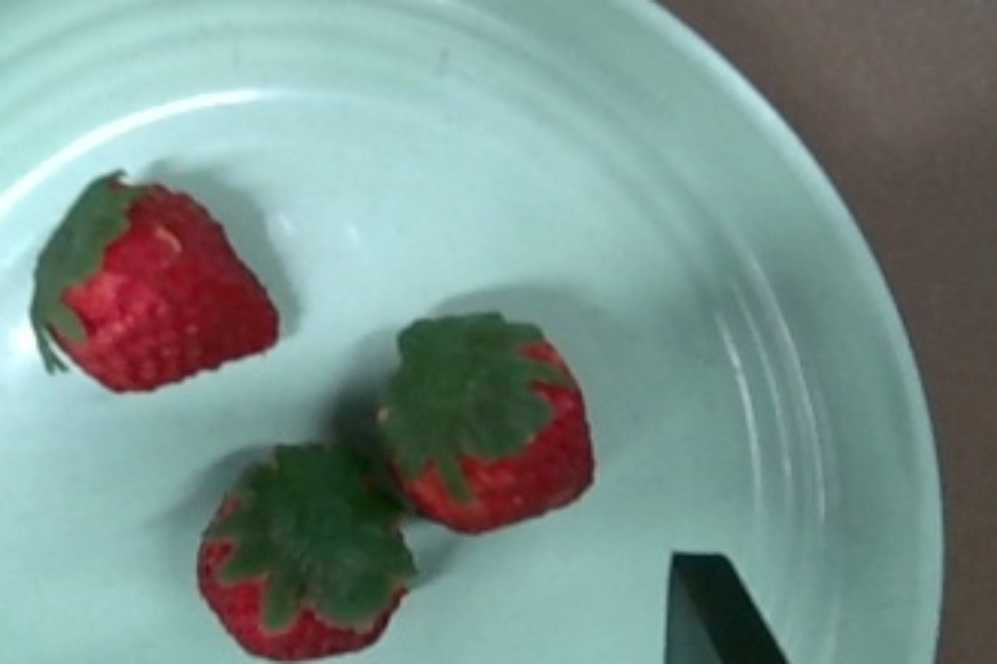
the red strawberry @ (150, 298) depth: 0.166 m.
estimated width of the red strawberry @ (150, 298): 0.031 m.
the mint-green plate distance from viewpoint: 0.185 m.
